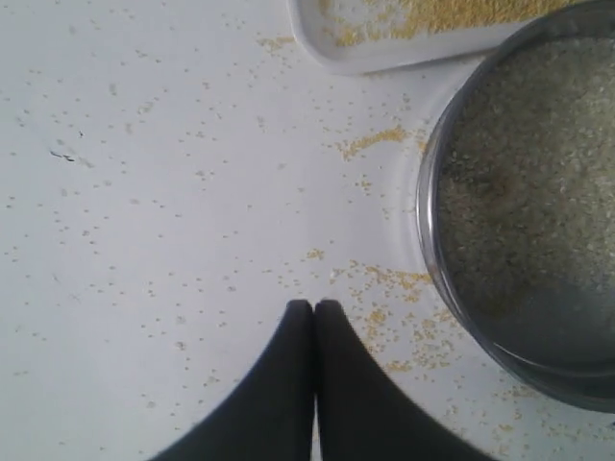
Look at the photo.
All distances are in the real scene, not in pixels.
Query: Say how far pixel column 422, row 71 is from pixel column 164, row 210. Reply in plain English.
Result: Measured point to point, pixel column 422, row 71 and pixel column 164, row 210 are 17.2 cm apart.
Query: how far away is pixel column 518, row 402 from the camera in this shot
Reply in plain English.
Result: The range from the camera to pixel column 518, row 402 is 28.3 cm.
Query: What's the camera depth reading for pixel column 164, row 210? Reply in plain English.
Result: The depth at pixel column 164, row 210 is 27.3 cm.
